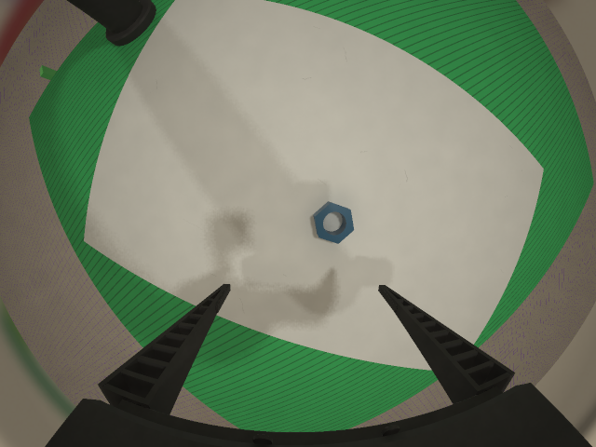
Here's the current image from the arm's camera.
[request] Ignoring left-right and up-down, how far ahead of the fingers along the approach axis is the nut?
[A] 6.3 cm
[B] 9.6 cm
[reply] [B] 9.6 cm
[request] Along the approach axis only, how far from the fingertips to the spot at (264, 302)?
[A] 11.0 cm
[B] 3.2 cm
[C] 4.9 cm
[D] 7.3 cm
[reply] [A] 11.0 cm
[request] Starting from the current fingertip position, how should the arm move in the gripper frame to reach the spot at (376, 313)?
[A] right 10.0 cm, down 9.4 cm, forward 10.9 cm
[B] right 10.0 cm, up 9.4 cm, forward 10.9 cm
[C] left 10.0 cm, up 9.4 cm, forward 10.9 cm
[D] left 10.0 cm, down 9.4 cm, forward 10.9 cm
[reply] [A] right 10.0 cm, down 9.4 cm, forward 10.9 cm
